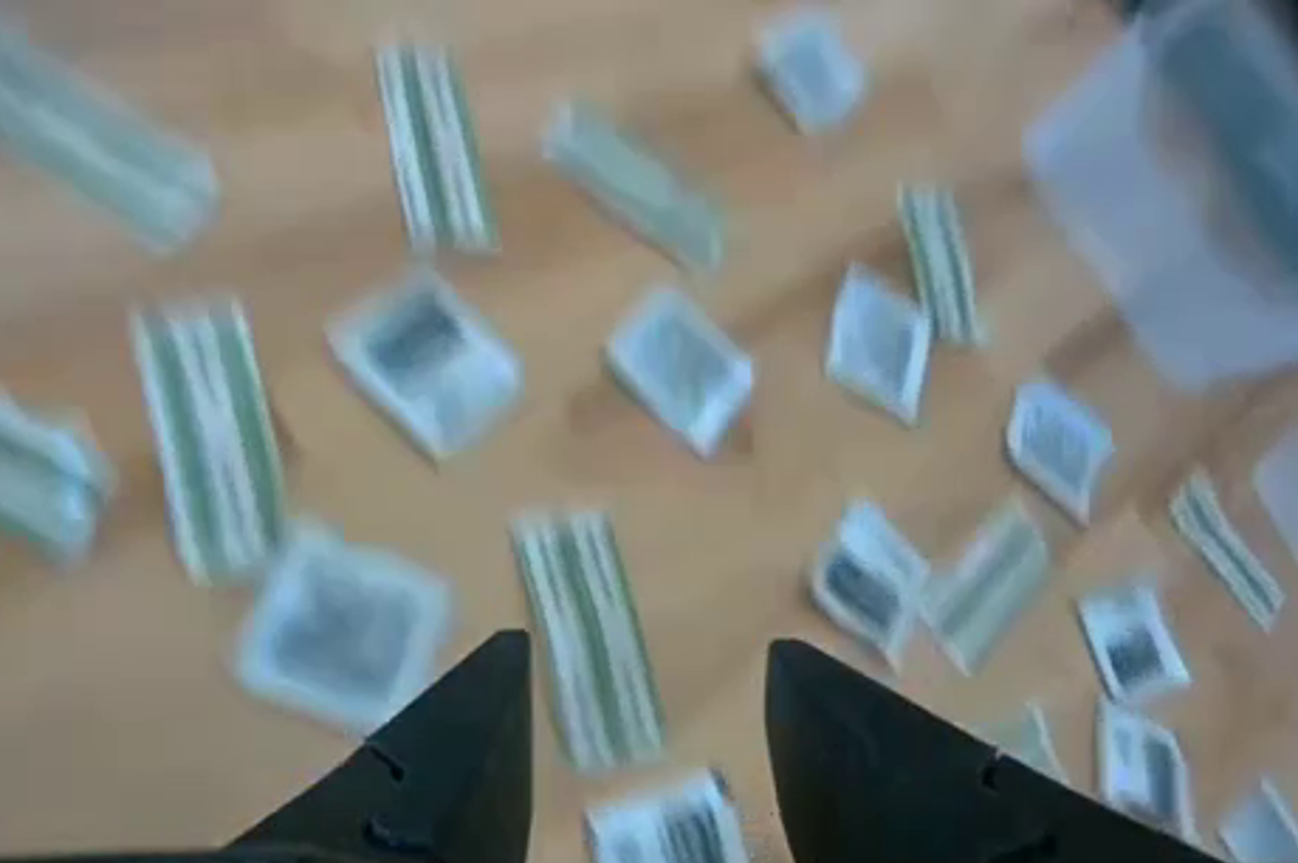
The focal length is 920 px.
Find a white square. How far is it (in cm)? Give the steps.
Pixel: (348, 627)
Opposite edges: (313, 715), (381, 551)
Apparent span = √((381 − 313)² + (715 − 551)²) = 178 px
Actual span ≈ 5.2 cm
Distance from the camera = focal length × actual span / apparent span = 920 × 5.2 / 178 = 26.9 cm
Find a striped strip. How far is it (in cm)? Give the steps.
Pixel: (585, 627)
Opposite edges: (560, 515), (620, 765)
Apparent span = √((620 − 560)² + (765 − 515)²) = 257 px
Actual span ≈ 8.2 cm
Distance from the camera = focal length × actual span / apparent span = 920 × 8.2 / 257 = 29.4 cm
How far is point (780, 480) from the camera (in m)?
0.33
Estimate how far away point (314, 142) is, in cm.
30.1
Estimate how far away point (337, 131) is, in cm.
30.5
